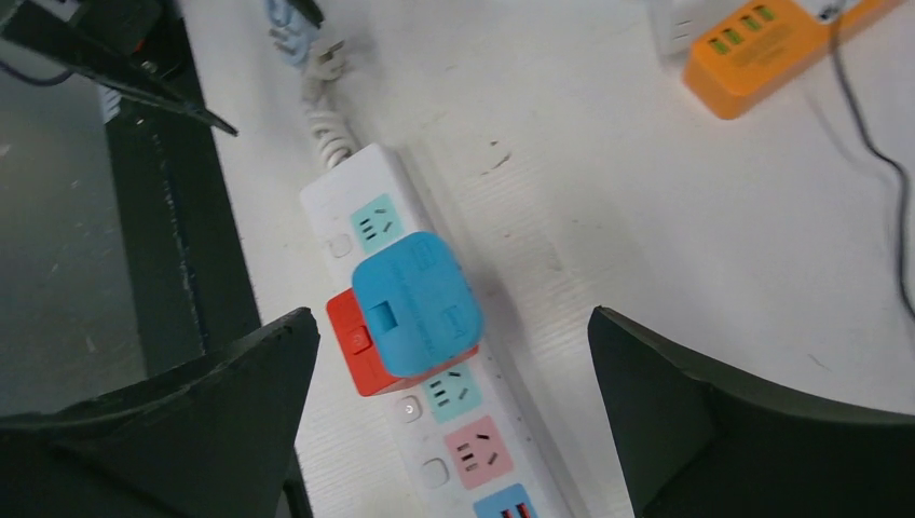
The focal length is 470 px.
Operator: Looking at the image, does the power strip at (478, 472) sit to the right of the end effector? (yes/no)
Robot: Yes
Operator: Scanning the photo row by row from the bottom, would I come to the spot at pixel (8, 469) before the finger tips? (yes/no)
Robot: Yes
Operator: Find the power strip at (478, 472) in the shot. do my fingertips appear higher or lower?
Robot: Higher
